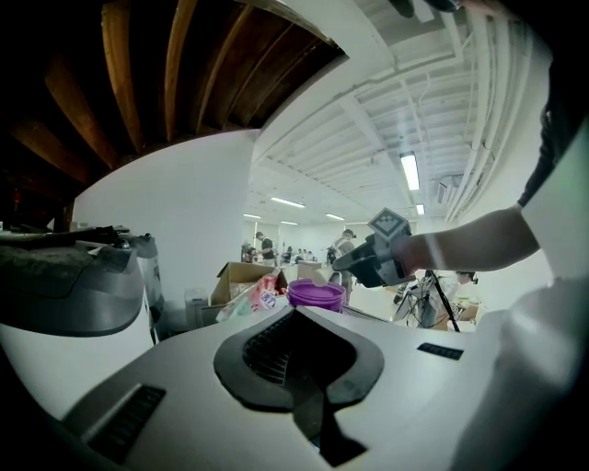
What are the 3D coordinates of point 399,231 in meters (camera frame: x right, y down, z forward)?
(0.213, -0.013, 0.239)

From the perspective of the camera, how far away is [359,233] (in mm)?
4887

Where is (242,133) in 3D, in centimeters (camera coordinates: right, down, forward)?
(-61.5, -125.7, 139.5)

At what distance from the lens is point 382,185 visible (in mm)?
2698

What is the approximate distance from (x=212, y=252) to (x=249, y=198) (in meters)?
3.06

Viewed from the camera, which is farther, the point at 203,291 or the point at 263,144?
the point at 263,144

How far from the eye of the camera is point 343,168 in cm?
242.3

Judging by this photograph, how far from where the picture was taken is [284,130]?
1.34 metres

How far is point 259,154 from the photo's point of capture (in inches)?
72.06

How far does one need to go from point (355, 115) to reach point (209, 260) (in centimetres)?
207.0

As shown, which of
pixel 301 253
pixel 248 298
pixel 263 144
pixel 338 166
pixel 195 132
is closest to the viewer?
pixel 248 298

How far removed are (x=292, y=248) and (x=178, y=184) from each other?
437.1 cm

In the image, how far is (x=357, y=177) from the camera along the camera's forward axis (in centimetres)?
262.3

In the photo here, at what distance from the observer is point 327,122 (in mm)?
1409

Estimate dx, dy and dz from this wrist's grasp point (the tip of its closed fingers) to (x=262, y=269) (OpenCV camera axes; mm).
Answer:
(-284, 239, 1108)

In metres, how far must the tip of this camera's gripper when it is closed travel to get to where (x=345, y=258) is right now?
0.23

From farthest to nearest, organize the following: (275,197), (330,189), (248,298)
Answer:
(275,197) → (330,189) → (248,298)

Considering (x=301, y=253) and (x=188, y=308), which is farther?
(x=301, y=253)

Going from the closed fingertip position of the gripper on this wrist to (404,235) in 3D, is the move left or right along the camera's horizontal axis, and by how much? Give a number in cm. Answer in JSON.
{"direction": "right", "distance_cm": 21.9}

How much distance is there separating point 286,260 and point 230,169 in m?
4.18

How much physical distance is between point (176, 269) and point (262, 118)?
187.8 centimetres

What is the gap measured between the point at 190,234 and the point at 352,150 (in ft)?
7.93

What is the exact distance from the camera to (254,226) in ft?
16.82

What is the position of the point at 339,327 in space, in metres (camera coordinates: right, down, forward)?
(0.026, 0.052, 0.070)

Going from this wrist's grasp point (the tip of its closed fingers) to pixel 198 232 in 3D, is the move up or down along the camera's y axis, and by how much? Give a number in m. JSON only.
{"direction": "up", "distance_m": 0.106}

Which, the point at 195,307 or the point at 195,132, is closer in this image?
the point at 195,307

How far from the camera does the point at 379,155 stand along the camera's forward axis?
4.994 feet
